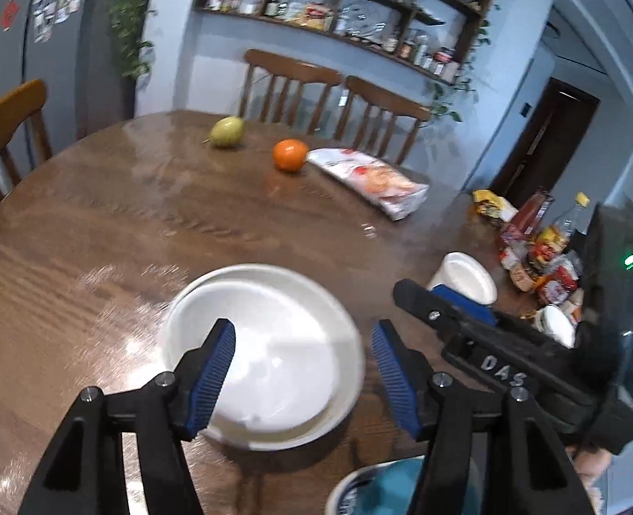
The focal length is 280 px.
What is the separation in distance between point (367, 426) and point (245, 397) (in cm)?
10.9

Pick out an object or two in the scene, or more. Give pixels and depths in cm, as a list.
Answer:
- snack bag [370,180]: 44.4 cm
- outer bowl [306,433]: 14.7 cm
- pear [228,131]: 42.7 cm
- round wooden table [103,211]: 26.7 cm
- inner bowl [279,343]: 20.9 cm

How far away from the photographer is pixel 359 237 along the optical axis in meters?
0.390

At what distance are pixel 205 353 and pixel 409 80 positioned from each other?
4.802 feet

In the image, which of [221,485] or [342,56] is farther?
[342,56]

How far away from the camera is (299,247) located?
33.5cm

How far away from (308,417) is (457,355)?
4.32 inches

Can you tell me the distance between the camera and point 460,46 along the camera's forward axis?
90.7 centimetres

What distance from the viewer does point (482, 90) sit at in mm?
1085

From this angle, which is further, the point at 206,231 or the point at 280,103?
the point at 280,103

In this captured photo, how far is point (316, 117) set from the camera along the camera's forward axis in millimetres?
1104

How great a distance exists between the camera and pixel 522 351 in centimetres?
9.5

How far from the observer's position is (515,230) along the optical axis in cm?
49.7

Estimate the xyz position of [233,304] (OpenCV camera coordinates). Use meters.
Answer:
(-0.064, 0.036, 0.205)

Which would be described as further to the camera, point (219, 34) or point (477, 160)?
point (477, 160)

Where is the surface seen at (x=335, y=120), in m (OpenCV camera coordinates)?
(0.096, -0.673, 1.244)

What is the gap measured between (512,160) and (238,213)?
11.661ft

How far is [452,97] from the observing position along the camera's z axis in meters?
1.125
